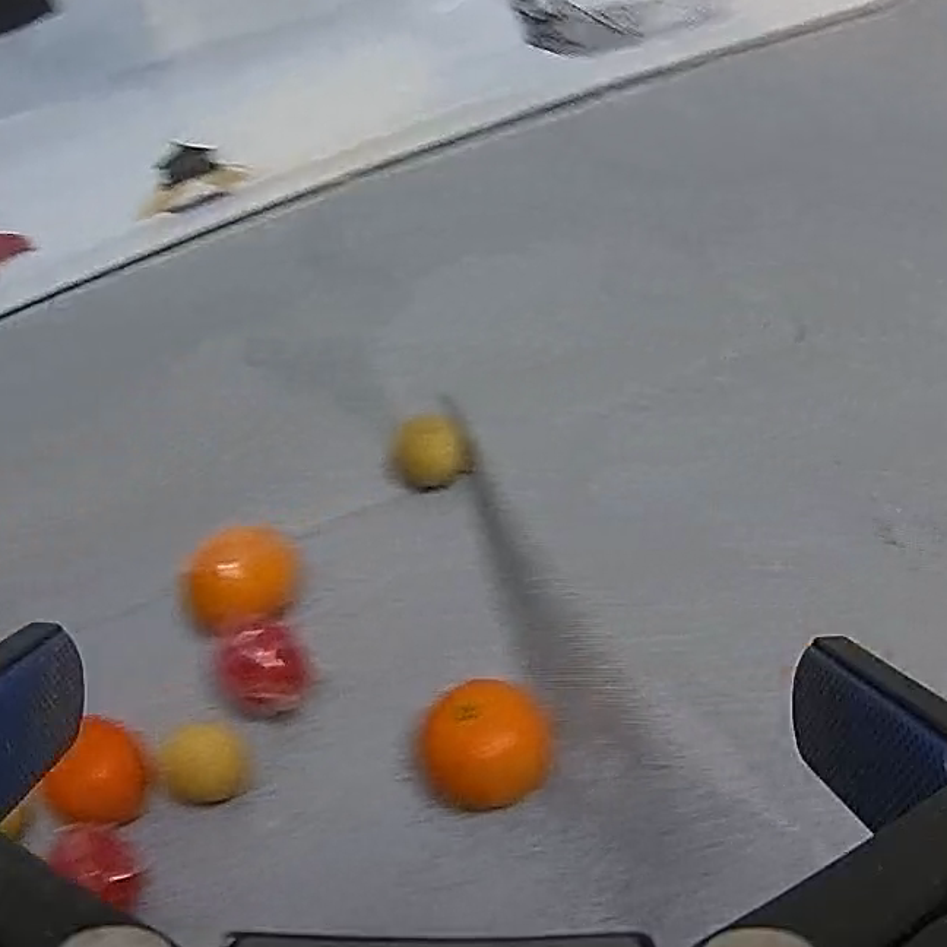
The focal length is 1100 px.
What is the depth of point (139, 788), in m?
0.31
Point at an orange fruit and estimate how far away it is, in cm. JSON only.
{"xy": [484, 741], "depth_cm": 29.5}
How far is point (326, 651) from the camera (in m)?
0.35
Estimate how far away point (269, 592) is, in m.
0.36
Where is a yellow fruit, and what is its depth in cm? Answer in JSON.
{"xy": [203, 763], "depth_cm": 31.3}
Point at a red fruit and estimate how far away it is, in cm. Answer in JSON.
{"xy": [265, 668], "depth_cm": 33.0}
